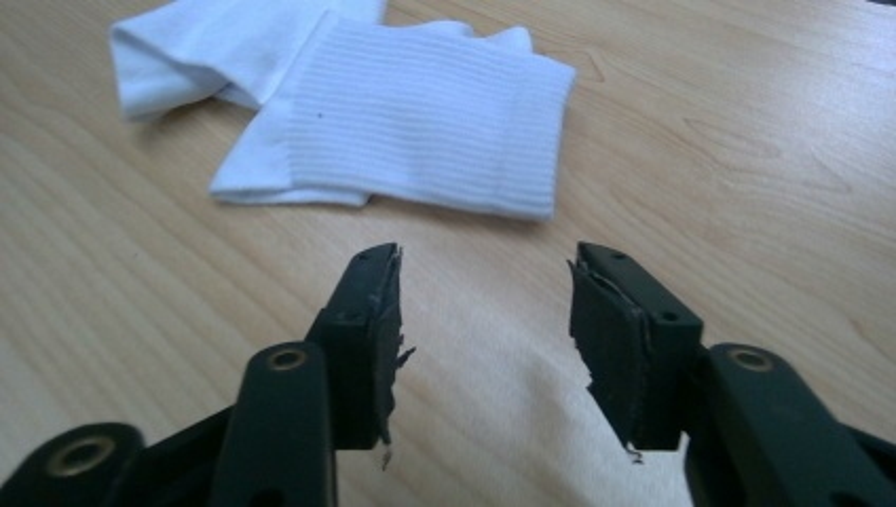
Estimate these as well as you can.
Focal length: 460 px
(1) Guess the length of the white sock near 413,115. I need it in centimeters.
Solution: 11.9 cm
